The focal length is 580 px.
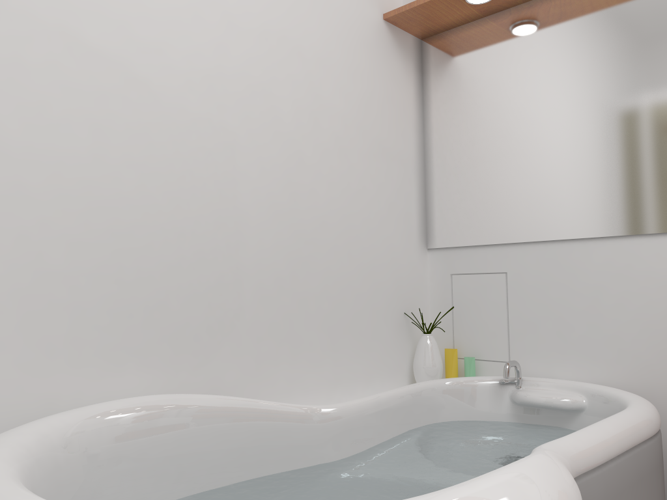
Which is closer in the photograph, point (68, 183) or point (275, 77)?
point (68, 183)

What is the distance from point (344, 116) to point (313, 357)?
84 centimetres

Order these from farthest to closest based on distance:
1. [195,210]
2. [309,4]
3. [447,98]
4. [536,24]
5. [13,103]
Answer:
[447,98]
[536,24]
[309,4]
[195,210]
[13,103]

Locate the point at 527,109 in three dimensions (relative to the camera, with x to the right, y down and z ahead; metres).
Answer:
(0.71, -0.52, 2.11)

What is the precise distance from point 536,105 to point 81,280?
1628 millimetres

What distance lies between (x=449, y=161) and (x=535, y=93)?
411 millimetres

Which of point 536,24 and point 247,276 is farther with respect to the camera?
point 536,24

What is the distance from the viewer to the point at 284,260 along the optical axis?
70.5 inches

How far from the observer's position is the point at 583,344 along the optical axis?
6.42 feet

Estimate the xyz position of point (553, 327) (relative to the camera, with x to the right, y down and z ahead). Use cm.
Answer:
(77, 27, 202)

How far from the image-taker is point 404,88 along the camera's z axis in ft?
7.64

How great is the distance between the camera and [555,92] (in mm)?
2042

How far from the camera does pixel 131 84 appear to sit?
4.73 feet

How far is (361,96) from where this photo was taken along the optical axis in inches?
83.5

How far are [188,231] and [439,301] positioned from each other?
117 cm

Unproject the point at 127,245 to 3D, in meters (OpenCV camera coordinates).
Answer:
(-0.50, -0.01, 1.41)

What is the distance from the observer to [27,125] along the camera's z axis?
1256 millimetres

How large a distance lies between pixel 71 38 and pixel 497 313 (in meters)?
1.65

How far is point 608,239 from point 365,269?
819mm

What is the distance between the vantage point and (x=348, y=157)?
2047 millimetres

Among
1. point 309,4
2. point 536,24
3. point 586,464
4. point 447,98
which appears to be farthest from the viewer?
point 447,98

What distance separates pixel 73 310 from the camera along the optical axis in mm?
1308

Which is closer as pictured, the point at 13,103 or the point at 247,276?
the point at 13,103
